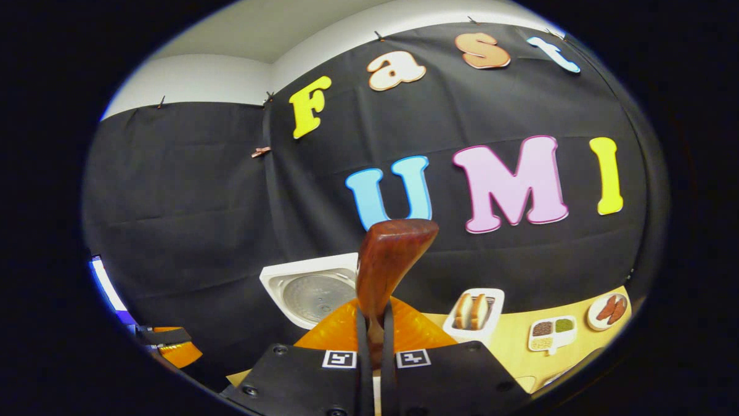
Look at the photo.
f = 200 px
1. So how far away from us is the spot at (379, 262) in this picture? (Unit: cm) A rough figure will do. Don't use digits.
nine centimetres
2. What's the distance to the spot at (510, 296) from the camera position? (Unit: cm) A rough figure will do. Don't use digits.
fifty-two centimetres
3. What's farther from the viewpoint: the spot at (347, 219) or the spot at (505, 253)?
the spot at (347, 219)
